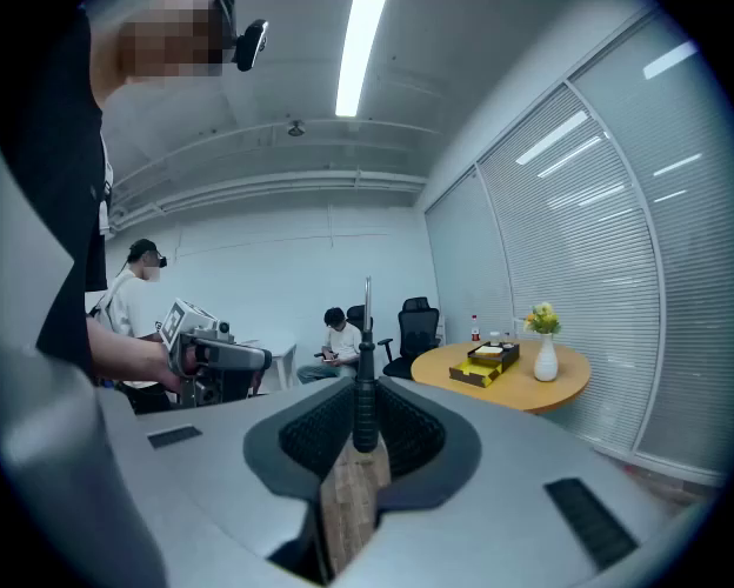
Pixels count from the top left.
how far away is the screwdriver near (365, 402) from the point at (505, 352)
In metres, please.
My estimate is 1.036m.
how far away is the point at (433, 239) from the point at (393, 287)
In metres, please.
My estimate is 0.886m.
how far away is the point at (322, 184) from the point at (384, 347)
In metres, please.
My estimate is 2.311m.
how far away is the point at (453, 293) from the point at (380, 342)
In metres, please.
My estimate is 1.078m.
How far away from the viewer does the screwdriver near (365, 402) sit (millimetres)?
The screwdriver near (365, 402) sits about 104mm away.
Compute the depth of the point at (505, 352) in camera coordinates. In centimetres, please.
Its depth is about 78.5cm.
